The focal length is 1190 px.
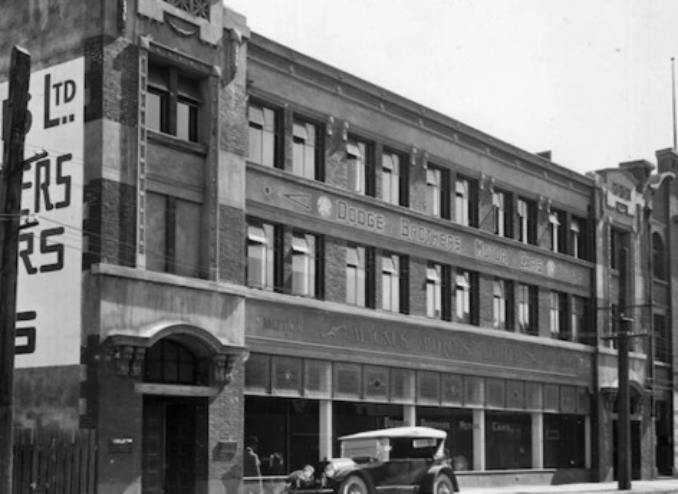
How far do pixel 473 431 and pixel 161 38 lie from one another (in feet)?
57.5

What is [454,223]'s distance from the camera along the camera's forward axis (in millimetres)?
38562

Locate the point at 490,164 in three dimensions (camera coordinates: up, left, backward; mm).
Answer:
(2821, -5168, -40795)

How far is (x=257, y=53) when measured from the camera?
1202 inches

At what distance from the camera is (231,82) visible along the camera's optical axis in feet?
96.9

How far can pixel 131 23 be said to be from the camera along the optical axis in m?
26.9

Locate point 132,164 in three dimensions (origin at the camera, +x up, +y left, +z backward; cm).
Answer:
(187, 467, -2673)

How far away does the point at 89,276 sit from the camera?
2571 centimetres

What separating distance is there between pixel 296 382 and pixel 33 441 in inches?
341

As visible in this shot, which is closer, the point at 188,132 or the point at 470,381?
the point at 188,132

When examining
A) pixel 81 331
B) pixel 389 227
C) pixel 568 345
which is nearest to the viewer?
pixel 81 331

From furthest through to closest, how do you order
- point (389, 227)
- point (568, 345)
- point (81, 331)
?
1. point (568, 345)
2. point (389, 227)
3. point (81, 331)

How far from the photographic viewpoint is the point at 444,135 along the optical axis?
38.5 metres

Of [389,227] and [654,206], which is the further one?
[654,206]

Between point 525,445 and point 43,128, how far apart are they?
21575mm

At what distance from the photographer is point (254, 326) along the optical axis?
29.7 metres

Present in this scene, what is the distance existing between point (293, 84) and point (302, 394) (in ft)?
27.1

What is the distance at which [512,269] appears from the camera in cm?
4161

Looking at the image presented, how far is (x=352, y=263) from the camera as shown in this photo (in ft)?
110

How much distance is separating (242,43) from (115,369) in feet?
30.0

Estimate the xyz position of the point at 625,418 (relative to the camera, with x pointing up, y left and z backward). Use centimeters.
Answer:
(-571, -953, -4005)

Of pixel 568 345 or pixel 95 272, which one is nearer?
pixel 95 272

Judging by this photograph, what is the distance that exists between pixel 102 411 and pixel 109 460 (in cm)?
105
